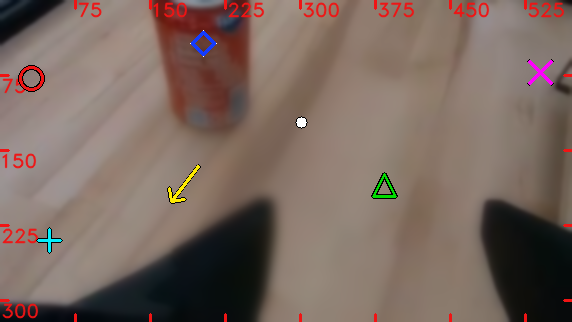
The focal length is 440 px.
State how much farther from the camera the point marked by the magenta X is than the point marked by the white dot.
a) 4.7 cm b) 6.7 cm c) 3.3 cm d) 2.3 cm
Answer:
b
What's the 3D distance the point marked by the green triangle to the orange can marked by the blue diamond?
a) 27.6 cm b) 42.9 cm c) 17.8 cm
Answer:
c
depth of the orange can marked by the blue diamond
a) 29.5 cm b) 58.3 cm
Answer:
a
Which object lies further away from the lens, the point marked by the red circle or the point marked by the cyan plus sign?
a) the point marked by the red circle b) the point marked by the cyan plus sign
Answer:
a
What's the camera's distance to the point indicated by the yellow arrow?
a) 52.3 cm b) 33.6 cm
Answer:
b
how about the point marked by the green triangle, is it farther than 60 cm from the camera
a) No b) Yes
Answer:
a
